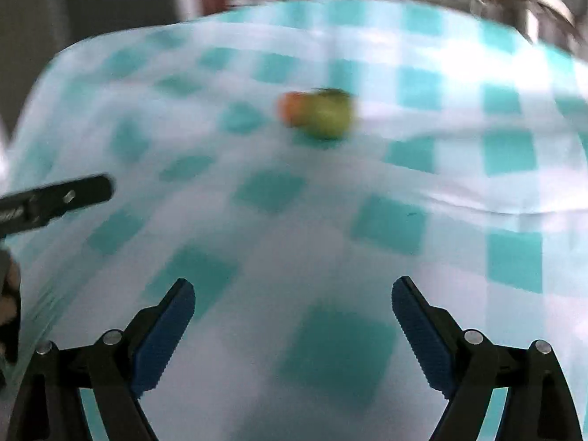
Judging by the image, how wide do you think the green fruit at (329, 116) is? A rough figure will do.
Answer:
About 2in, judging by the image.
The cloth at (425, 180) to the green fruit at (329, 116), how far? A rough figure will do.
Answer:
I get 5in.
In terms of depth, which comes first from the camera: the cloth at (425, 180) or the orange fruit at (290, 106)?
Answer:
The cloth, I think.
